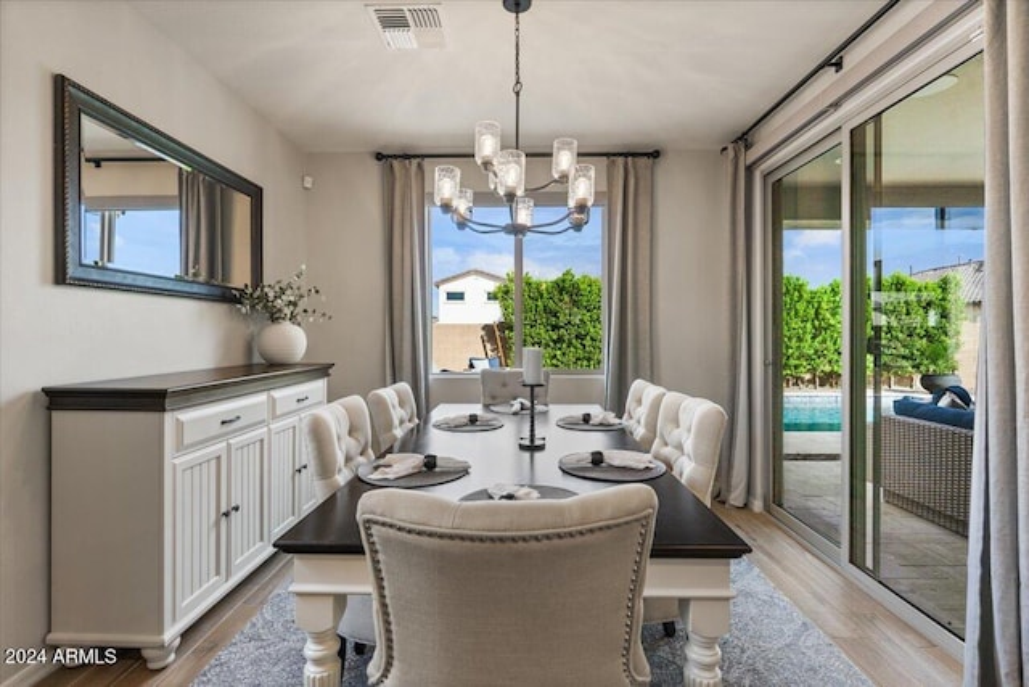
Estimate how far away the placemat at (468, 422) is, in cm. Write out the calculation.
Edge pixels: (432, 425), (503, 422)
Real size ≈ 32.8 cm
Apparent size = √((503 - 432)² + (425 - 422)²) = 71 px
Focal length ≈ 560 px
Distance from the camera = focal length × real size / apparent size = 560 × 32.8 / 71 = 258.7 cm
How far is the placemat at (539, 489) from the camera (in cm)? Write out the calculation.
Edge pixels: (463, 496), (576, 493)
Real size ≈ 30.4 cm
Apparent size = √((576 - 463)² + (496 - 493)²) = 113 px
Distance from the camera = focal length × real size / apparent size = 560 × 30.4 / 113 = 150.7 cm
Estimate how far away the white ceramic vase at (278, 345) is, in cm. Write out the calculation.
Edge pixels: (255, 344), (308, 344)
Real size ≈ 33.2 cm
Apparent size = 308 - 255 = 53 px
Distance from the camera = focal length × real size / apparent size = 560 × 33.2 / 53 = 350.8 cm
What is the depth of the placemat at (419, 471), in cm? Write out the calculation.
Edge pixels: (356, 471), (470, 471)
Real size ≈ 34.7 cm
Apparent size = 470 - 356 = 114 px
Distance from the camera = focal length × real size / apparent size = 560 × 34.7 / 114 = 170.5 cm
